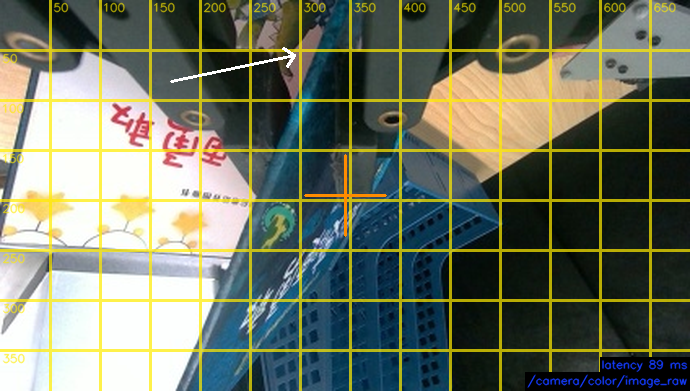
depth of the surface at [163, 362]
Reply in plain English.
The distance between the lens and the surface at [163, 362] is 151.6 cm.
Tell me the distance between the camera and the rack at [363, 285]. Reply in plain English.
The rack at [363, 285] sits 42.8 cm from the camera.
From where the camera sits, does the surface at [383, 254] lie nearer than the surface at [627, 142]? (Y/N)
Y
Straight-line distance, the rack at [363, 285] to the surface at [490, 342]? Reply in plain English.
The segment joining the rack at [363, 285] and the surface at [490, 342] has a length of 94.8 cm.
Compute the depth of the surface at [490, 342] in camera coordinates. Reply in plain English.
The surface at [490, 342] lies at roughly 116.6 cm from the camera.
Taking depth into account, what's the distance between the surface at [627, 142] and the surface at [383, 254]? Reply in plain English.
The surface at [383, 254] lies at a distance from the surface at [627, 142] of about 94.8 cm.
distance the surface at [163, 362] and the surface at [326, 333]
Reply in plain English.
In the real scene, the surface at [163, 362] and the surface at [326, 333] are separated by 151.6 cm, point to point.
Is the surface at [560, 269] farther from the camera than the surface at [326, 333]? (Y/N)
Y
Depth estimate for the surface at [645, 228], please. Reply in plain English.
The depth of the surface at [645, 228] is 95.8 cm.
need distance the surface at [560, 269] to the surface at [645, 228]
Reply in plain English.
distance from the surface at [560, 269] to the surface at [645, 228] is roughly 24.4 cm
